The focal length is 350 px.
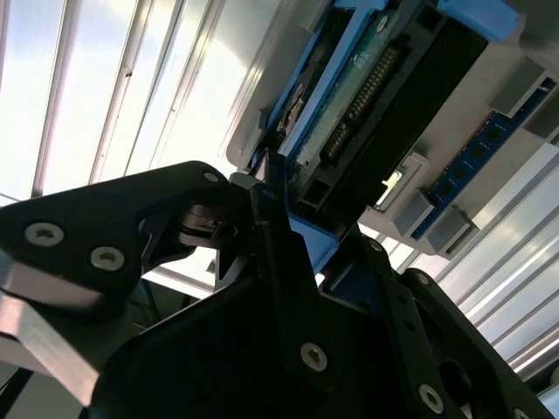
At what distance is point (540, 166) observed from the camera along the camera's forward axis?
0.896 ft

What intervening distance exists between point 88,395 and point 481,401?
0.091 meters

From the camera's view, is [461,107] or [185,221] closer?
[185,221]

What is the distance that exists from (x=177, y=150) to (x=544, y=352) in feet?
1.480

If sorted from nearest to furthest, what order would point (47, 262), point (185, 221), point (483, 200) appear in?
point (47, 262) → point (185, 221) → point (483, 200)

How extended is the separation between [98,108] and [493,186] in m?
0.310

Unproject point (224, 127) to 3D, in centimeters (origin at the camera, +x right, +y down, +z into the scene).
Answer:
(-4.0, -5.9, 25.7)

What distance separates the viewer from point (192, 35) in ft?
0.740

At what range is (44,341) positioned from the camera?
0.065 meters

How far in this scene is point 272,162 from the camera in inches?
5.71

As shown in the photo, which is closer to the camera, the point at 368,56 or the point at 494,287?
the point at 368,56

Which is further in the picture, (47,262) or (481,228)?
(481,228)

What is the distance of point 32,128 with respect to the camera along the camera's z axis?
256 millimetres

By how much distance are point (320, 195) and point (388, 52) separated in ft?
0.162

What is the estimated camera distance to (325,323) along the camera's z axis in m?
0.075

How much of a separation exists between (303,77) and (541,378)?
0.443m

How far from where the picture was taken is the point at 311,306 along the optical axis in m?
0.078

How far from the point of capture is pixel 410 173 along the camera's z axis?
0.258 metres

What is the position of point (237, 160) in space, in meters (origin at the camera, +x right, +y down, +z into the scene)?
(-0.031, -0.035, 0.260)

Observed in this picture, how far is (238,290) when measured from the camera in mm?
83

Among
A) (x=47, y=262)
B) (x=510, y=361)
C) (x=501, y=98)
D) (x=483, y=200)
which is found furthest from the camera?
(x=510, y=361)

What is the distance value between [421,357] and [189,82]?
0.733 ft

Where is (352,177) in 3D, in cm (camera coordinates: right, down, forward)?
(2.5, -1.0, 11.6)
